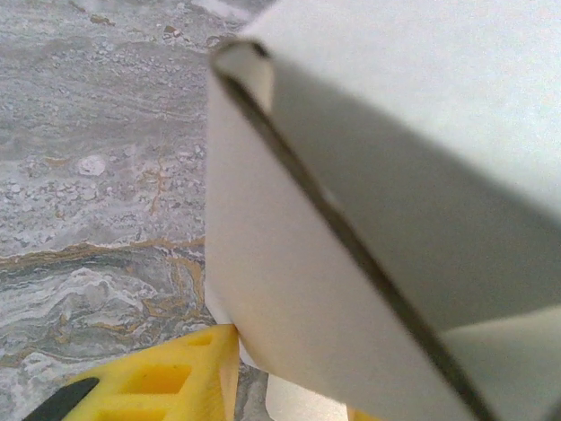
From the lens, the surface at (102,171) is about 15.0 centimetres away.
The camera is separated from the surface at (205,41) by 18.5 centimetres.
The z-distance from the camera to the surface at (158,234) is 14.5 centimetres.
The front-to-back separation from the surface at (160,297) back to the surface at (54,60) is 2.8 centimetres.
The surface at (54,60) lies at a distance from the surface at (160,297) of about 12.3 centimetres.
